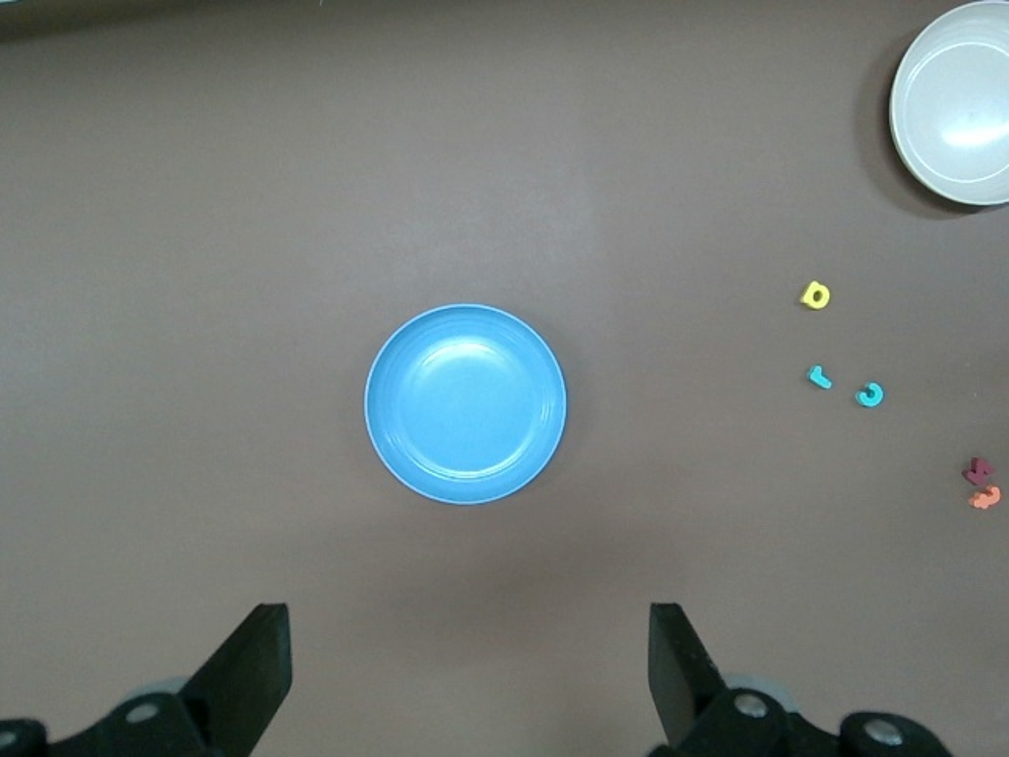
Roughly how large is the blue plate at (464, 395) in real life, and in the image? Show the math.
True size ~ 19.7 cm
Edges: (364, 404), (565, 404)
Size in the image = 565 - 364 = 201 px
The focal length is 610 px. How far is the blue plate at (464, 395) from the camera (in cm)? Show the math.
Distance = focal length * true size / size in the image = 610 * 19.7 / 201 = 59.8 cm
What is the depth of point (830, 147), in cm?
62.1
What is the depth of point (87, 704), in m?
0.632
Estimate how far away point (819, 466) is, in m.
0.642
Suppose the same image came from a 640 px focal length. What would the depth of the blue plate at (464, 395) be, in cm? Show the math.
Distance = focal length * true size / size in the image = 640 * 19.7 / 201 = 62.7 cm
